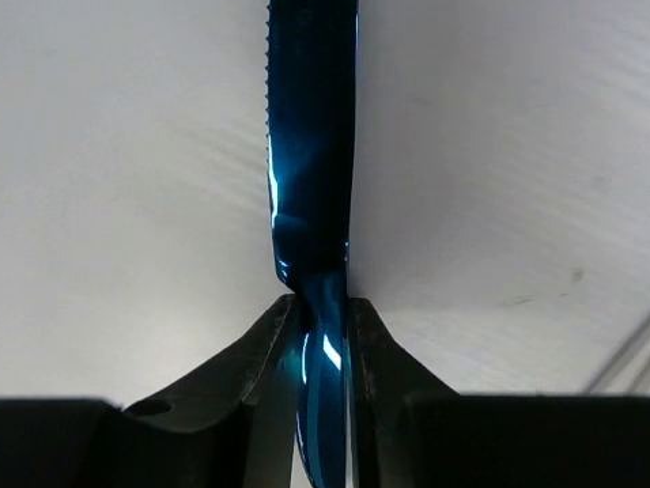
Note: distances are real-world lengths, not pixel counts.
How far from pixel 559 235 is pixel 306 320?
0.07m

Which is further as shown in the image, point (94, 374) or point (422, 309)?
point (94, 374)

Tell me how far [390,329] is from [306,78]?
0.08 metres

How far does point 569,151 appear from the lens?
4.69 inches

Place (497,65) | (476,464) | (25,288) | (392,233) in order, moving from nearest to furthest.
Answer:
(476,464)
(497,65)
(392,233)
(25,288)

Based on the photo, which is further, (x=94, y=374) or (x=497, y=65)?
(x=94, y=374)

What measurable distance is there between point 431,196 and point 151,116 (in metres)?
0.07

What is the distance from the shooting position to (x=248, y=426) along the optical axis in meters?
0.07

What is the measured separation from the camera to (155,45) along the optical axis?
121 millimetres

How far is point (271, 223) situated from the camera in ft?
0.44

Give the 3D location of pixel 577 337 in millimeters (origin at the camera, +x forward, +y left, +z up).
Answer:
(146, -71, -26)

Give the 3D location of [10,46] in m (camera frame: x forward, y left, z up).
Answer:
(0.127, 0.074, 0.046)

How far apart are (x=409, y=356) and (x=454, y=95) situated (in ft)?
0.19

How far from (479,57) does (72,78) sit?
0.310 ft

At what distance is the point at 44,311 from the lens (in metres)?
0.17

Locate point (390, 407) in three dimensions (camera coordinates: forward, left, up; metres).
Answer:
(0.073, -0.009, -0.022)

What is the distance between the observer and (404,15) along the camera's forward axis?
4.32 inches

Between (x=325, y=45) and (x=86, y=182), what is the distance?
76mm

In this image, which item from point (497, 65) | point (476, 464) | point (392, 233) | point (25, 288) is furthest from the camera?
point (25, 288)

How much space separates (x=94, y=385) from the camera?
18.8cm

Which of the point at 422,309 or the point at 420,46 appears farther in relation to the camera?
the point at 422,309

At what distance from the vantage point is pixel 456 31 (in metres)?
0.11

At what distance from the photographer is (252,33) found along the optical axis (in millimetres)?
116
